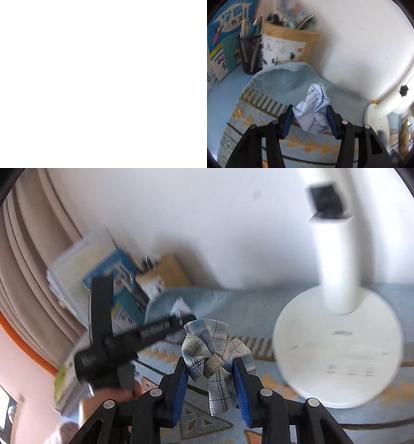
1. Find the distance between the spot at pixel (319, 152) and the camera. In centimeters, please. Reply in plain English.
Roughly 9.8 cm.
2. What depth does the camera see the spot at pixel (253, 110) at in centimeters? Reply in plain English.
I'd estimate 11.1 cm.
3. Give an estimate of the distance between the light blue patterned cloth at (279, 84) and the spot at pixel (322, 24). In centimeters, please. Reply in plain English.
Best guess: 17.5 cm.
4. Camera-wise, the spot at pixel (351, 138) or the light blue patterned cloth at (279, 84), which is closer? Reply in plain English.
Going with the spot at pixel (351, 138).
